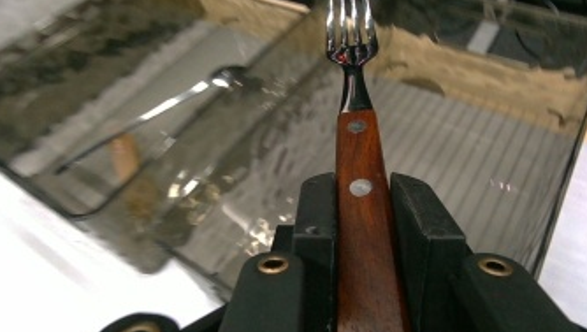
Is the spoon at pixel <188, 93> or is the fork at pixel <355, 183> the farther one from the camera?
spoon
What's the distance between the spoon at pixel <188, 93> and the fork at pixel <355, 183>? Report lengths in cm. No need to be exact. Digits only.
29
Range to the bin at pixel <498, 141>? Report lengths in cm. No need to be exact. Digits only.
27
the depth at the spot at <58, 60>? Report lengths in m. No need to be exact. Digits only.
0.33
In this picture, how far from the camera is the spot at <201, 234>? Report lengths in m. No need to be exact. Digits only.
0.26
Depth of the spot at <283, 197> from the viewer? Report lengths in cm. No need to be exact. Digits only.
27
